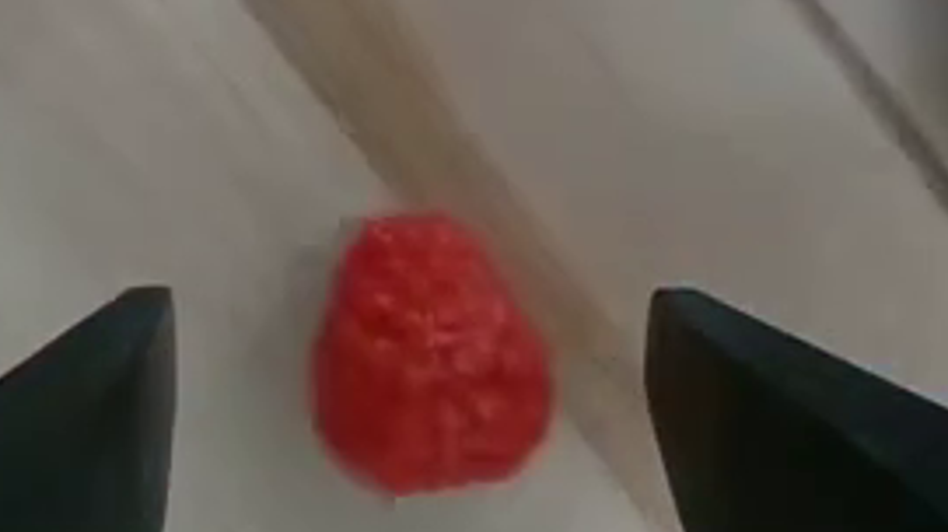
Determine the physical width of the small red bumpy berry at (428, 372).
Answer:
2.2 centimetres
